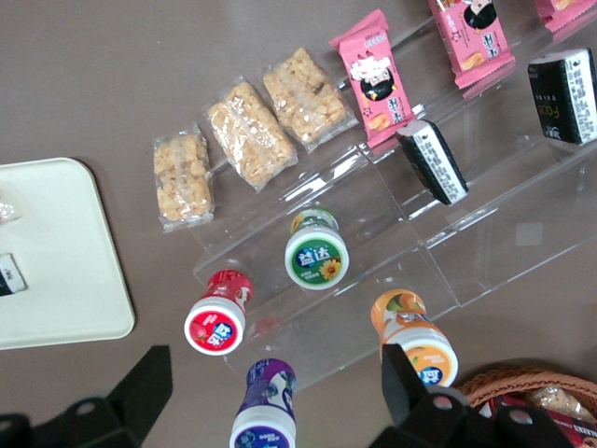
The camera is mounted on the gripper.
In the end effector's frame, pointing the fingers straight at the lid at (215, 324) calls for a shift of 72 mm left and 61 mm down.
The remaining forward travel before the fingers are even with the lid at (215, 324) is 170 mm.
